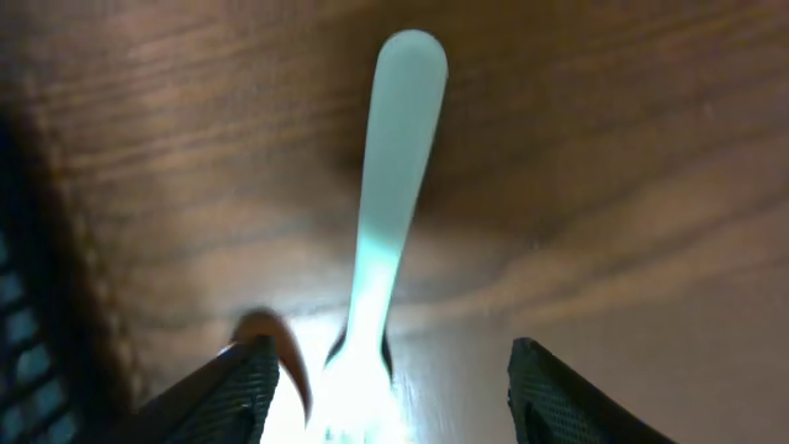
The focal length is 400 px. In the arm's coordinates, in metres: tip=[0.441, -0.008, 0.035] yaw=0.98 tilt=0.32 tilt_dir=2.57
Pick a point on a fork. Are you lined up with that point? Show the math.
Fork: at (384, 222)
Spot straight below the gripper: (392, 305)
Gap right in the image ≈ -0.003 m
Gap up in the image ≈ 0.029 m
Image right, in the arm's axes = (cos(yaw), sin(yaw)) = (cos(0.98), sin(0.98)) = (0.557, 0.830)
Image up, in the arm's axes = (-sin(yaw), cos(yaw)) = (-0.830, 0.557)
Move = gap right × image right + gap up × image up = -0.003 × (0.557, 0.830) + 0.029 × (-0.830, 0.557) = (-0.026, 0.014) m
Target = tip + move = (0.441, -0.008) + (-0.026, 0.014) = (0.415, 0.006) m
Distance to move = √((-0.026)² + 0.014²) = 0.030 m
Lined up (within 0.02 m)? 0.030 ≥ 0.02, so no
